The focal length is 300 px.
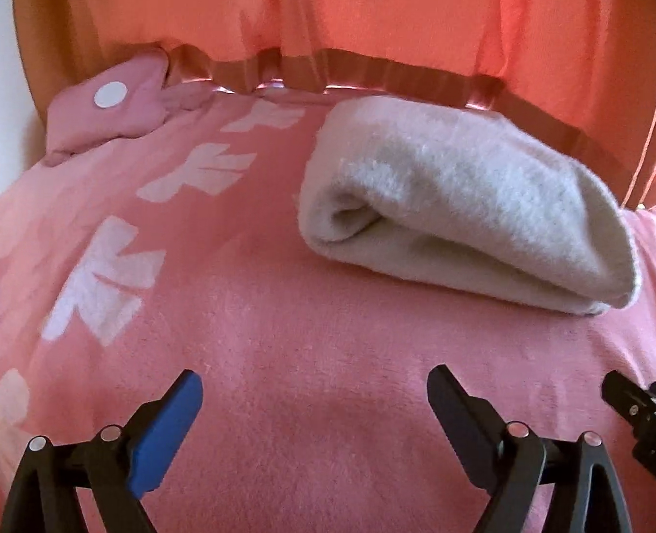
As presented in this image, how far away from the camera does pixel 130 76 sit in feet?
1.032

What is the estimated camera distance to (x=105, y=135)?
1.007 ft

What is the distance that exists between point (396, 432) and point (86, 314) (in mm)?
186

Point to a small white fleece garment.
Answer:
(469, 202)

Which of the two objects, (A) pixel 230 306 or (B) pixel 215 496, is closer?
(B) pixel 215 496

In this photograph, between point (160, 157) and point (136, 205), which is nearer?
point (136, 205)

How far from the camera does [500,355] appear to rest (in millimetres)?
141

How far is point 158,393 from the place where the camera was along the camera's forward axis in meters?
0.118

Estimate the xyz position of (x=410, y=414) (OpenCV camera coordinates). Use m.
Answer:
(0.037, 0.064, 0.118)

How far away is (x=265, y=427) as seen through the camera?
4.37 inches

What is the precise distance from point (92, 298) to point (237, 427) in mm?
129

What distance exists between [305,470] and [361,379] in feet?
0.158

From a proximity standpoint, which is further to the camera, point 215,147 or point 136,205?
point 215,147

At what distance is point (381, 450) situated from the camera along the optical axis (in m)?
0.106

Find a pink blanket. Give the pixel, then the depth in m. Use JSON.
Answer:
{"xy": [294, 406], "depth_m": 0.119}

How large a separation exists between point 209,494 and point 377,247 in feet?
0.503

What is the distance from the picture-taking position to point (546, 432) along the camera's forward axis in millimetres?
112

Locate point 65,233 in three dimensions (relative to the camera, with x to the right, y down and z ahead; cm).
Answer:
(-24.0, -3.6, 19.6)

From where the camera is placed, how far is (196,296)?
156mm
